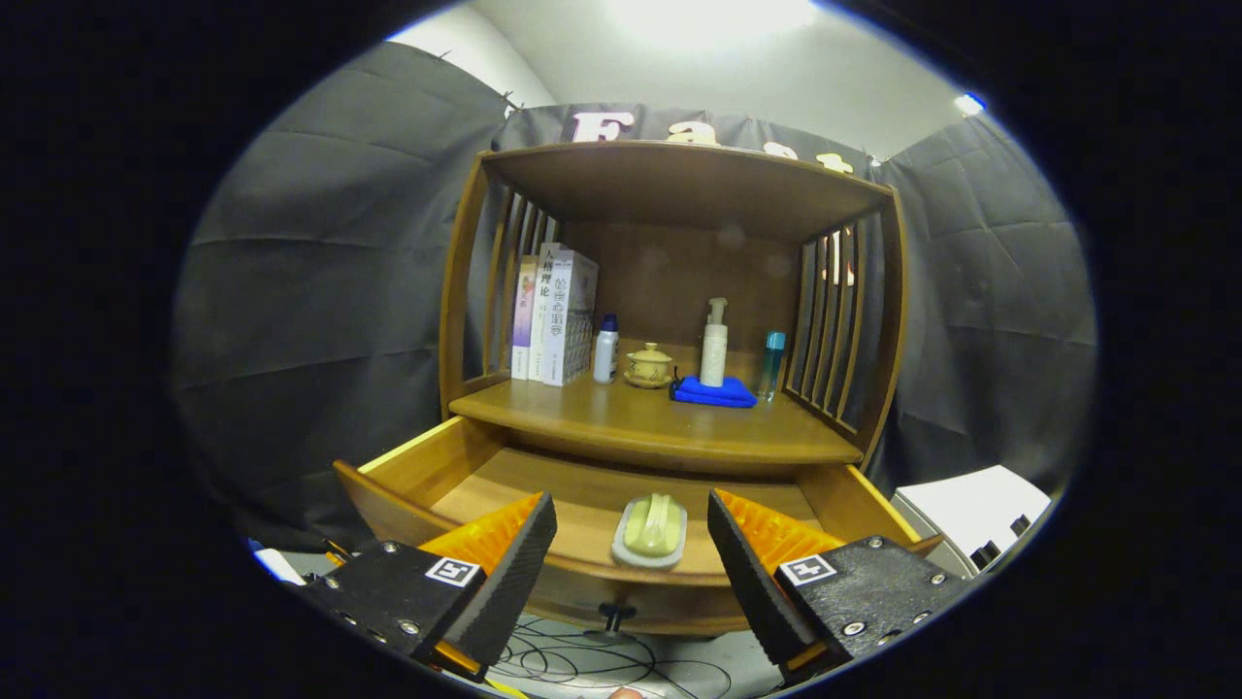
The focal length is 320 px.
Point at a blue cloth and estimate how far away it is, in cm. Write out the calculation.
Location: (731, 396)
Endpoints: (672, 390), (749, 392)
Apparent span = √((749 − 672)² + (392 − 390)²) = 77 px
Actual span ≈ 13.1 cm
Distance = focal length × actual span ÷ apparent span = 320 × 13.1 ÷ 77 = 54.4 cm
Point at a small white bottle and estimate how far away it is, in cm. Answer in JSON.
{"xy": [605, 343], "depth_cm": 55.3}
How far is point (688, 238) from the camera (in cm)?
61.8
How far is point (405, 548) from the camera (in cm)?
6.4
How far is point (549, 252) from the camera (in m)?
0.496
